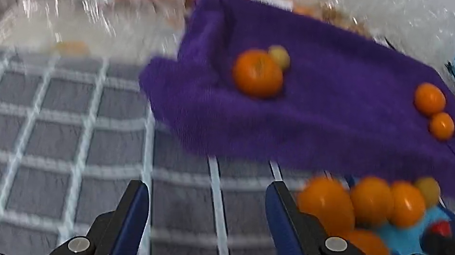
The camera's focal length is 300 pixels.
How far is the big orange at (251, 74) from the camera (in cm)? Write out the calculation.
Physical size ≈ 4.0 cm
Edge pixels: (232, 74), (282, 74)
Size in pixels = 282 − 232 = 50 px
Depth = focal length × physical size ÷ size in pixels = 300 × 4.0 ÷ 50 = 24.0 cm
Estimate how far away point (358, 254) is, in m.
0.07
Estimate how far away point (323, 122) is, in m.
0.18
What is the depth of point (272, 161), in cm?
19.2
